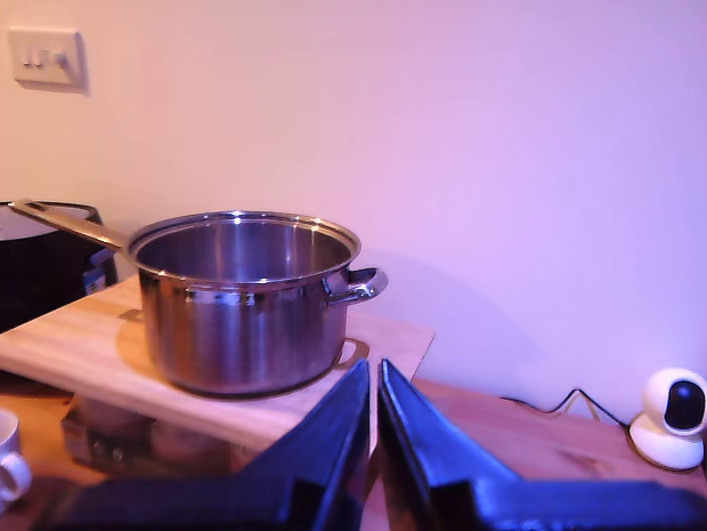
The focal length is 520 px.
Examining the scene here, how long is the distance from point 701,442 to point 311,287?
1.763 feet

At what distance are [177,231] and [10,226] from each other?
1.019 ft

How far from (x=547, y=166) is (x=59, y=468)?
67.6cm

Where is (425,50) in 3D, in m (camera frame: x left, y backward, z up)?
(-0.093, -0.665, 0.276)

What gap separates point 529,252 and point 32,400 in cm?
68.5

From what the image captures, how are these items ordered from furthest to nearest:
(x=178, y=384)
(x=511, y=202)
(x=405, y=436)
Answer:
(x=511, y=202)
(x=178, y=384)
(x=405, y=436)

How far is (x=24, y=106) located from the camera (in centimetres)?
88.9

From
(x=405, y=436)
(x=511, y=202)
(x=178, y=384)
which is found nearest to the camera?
(x=405, y=436)

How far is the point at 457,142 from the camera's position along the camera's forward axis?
68.9cm

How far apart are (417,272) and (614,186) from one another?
28.2cm

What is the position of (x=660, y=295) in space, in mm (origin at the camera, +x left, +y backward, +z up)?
(-400, -672, -39)

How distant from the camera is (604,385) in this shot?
2.402 ft

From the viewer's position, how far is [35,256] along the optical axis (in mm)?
703

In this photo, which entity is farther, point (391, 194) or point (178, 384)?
point (391, 194)

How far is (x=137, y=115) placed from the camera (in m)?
0.827

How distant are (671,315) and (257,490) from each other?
0.753m

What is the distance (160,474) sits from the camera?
0.555 m

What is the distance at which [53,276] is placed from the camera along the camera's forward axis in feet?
2.378

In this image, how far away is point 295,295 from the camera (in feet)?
1.565

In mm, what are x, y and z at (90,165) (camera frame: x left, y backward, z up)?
(441, -884, 169)

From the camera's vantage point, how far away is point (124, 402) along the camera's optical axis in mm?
514

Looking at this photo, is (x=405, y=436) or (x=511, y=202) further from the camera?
(x=511, y=202)
